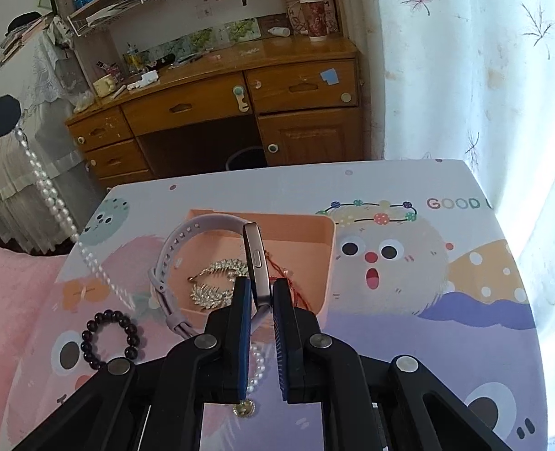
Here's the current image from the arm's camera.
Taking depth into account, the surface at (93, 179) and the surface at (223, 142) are 0.692 m apart.
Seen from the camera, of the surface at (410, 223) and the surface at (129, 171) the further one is the surface at (129, 171).
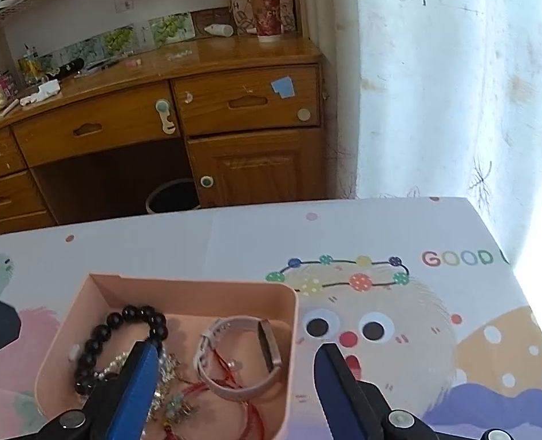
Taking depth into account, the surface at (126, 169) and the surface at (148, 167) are 0.092 m apart.
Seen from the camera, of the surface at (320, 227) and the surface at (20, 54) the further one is the surface at (20, 54).
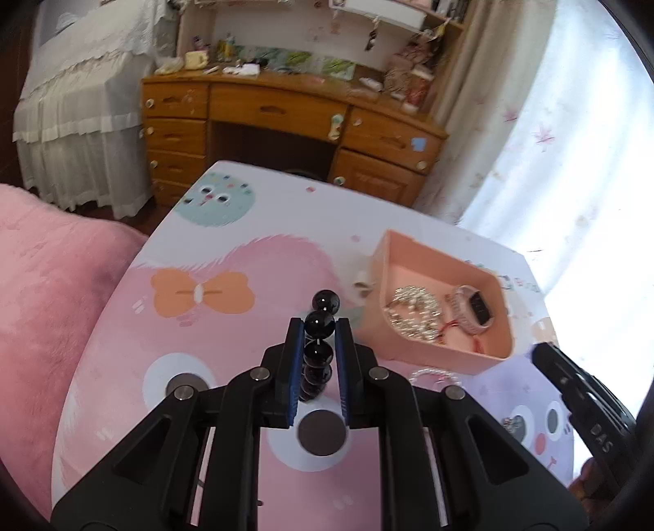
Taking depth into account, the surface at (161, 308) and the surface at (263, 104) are 0.749 m apart.
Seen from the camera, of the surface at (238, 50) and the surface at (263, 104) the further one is the surface at (238, 50).
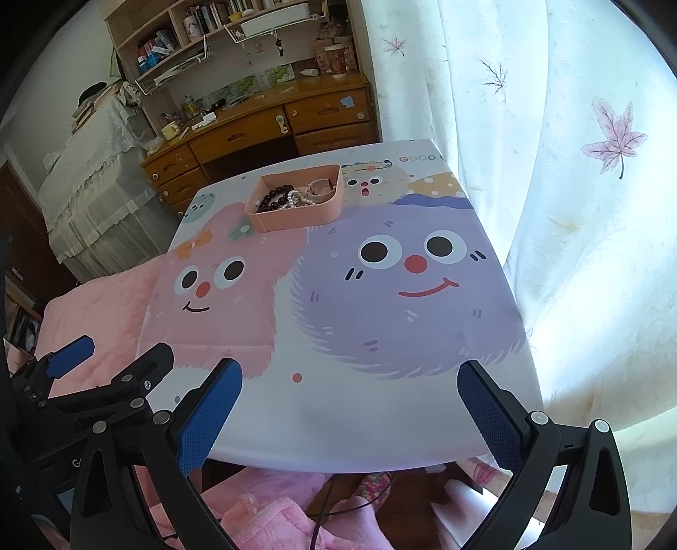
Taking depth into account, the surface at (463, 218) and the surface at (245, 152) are 1.053 m apart.
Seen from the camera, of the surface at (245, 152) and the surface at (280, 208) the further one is the surface at (245, 152).
